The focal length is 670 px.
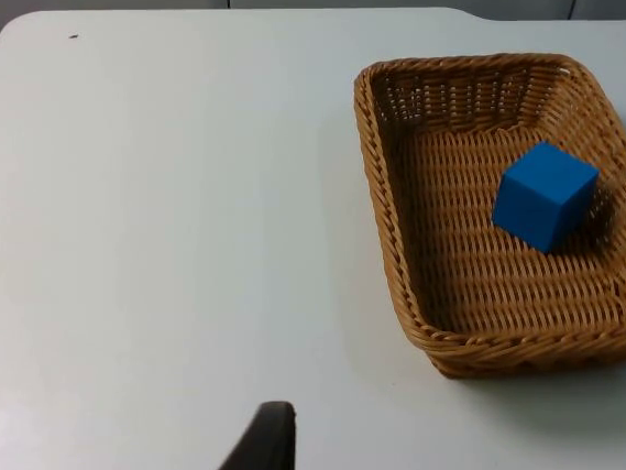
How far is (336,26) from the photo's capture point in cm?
73.7

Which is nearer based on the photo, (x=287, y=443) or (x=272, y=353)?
(x=287, y=443)

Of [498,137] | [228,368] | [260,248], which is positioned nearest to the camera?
[228,368]

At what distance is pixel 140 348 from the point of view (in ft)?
1.525

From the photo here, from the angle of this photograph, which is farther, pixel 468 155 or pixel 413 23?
pixel 413 23

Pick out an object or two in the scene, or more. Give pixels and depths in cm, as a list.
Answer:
- basket (390, 197): 46.8 cm

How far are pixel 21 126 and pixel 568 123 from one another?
1.584 feet

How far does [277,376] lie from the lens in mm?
448

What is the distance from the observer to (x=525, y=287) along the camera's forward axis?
480mm

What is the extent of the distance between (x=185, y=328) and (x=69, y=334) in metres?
0.079

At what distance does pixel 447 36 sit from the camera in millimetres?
721

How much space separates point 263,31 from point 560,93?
322mm

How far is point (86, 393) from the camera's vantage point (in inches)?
17.43

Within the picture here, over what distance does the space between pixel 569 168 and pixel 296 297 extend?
0.711ft

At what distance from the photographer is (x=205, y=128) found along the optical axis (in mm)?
625

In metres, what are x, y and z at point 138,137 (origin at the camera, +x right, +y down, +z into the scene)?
(-0.157, -0.088, 0.617)

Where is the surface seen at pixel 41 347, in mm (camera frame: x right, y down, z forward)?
(-186, 77, 467)

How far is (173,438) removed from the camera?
1.378ft
